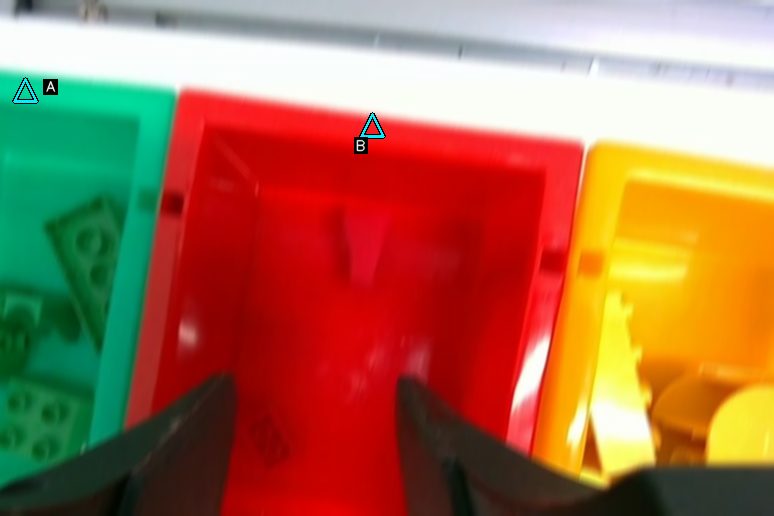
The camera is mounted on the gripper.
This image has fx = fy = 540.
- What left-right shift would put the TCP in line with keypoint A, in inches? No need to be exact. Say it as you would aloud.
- four inches to the left
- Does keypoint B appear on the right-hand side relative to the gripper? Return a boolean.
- true
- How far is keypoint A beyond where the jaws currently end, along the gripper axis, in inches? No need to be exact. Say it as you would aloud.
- four inches
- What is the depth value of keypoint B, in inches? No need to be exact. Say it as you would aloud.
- six inches
